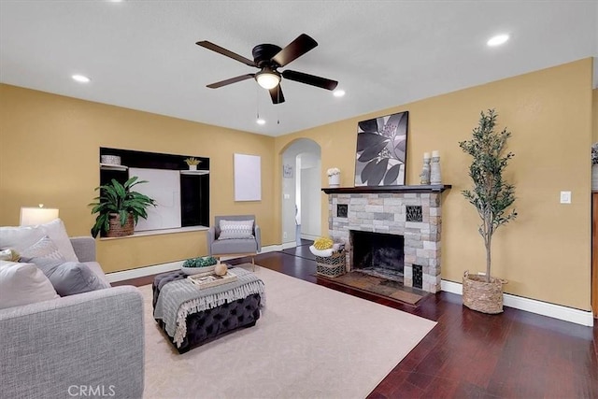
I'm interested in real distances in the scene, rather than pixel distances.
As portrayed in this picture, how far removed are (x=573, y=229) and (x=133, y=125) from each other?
5.87 metres

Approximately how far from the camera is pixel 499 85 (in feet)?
10.1

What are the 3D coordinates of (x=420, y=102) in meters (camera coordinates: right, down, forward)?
(1.75, -1.40, 3.73)

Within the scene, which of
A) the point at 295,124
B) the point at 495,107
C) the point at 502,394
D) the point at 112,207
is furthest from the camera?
the point at 295,124

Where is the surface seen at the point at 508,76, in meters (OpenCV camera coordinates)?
(2.43, -1.43, 2.99)

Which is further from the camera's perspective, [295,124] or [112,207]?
[295,124]

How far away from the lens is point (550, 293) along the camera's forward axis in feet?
9.15

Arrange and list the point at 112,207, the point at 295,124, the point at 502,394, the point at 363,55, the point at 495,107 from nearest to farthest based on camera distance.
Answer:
1. the point at 502,394
2. the point at 363,55
3. the point at 495,107
4. the point at 112,207
5. the point at 295,124

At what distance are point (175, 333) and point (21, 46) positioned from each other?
2962 millimetres

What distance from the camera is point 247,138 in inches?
219

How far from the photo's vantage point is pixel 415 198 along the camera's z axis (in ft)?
11.7

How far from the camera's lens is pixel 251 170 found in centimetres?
564

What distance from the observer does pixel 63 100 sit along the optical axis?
11.7ft

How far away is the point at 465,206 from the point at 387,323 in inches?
73.7

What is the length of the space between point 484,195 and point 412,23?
1969 millimetres

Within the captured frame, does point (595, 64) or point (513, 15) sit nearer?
point (513, 15)

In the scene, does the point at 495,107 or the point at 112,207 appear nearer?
the point at 495,107

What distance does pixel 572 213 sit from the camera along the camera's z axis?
266 centimetres

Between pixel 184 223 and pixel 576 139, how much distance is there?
224 inches

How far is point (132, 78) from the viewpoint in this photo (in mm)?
3041

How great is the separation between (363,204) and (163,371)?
323 cm

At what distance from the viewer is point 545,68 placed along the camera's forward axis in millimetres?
2797

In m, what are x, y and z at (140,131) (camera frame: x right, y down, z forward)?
(-2.58, -1.11, 4.21)
